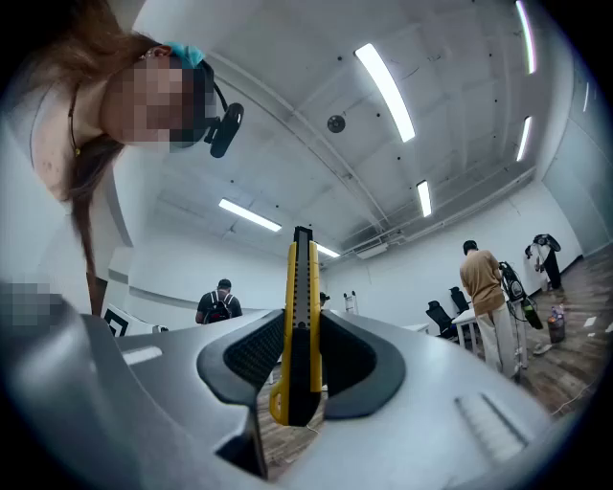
- the knife at <302, 288> z distance from camera (feet): 0.4
- line length the surface at <388, 152> to the knife at <302, 288> (feet): 9.4
- Euclidean distance the surface at <237, 161> to the surface at <294, 109> (feet): 3.6
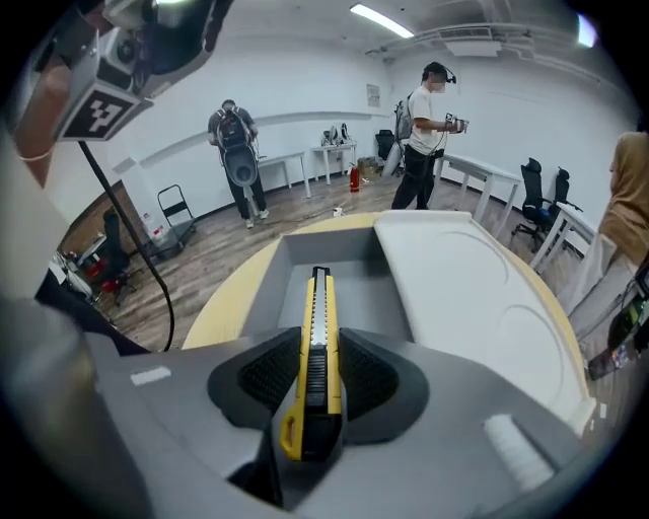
- the surface at <313, 161> z distance from camera (feet): 8.9
- line length the surface at <213, 218> to the surface at <239, 231> (feet): 3.4
- Euclidean distance the surface at <409, 166> to the surface at <198, 255> (feet): 7.6
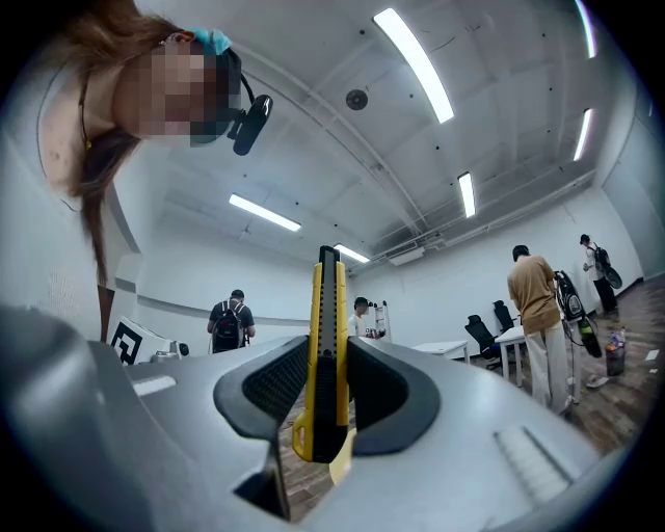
- the surface at <255, 242> z distance from camera (feet): 10.4
- line length the surface at <255, 159> to the surface at <399, 322> (feet): 14.4
- Euclidean distance the surface at <288, 230> to the surface at <470, 308> (feet): 13.4
